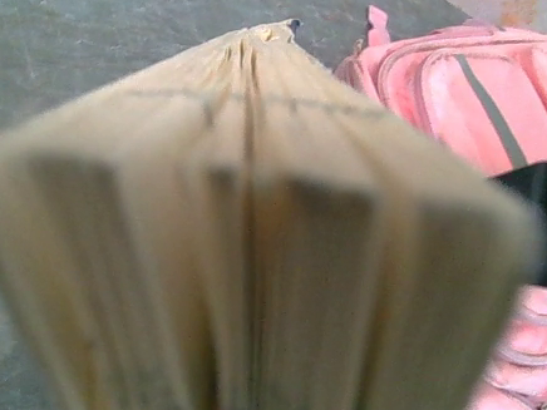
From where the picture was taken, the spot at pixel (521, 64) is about 17.7 inches away.
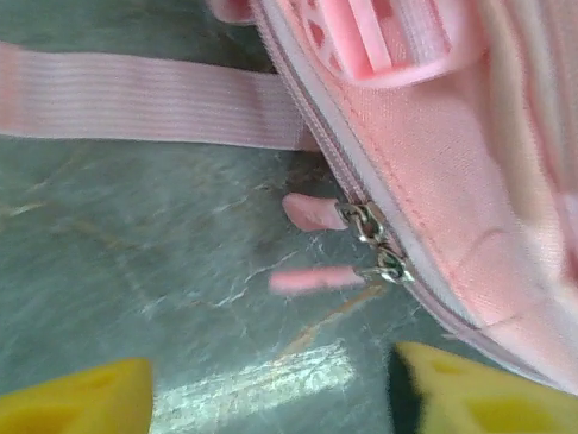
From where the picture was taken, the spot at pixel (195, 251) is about 6.1 inches away.
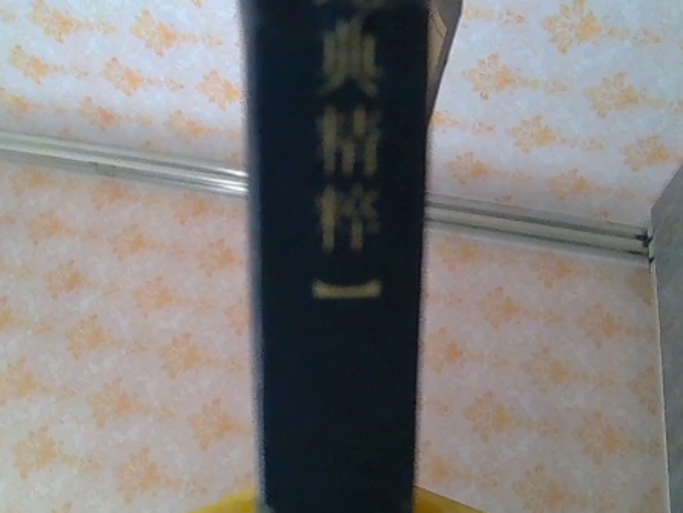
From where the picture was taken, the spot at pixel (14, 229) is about 32.3 inches away.
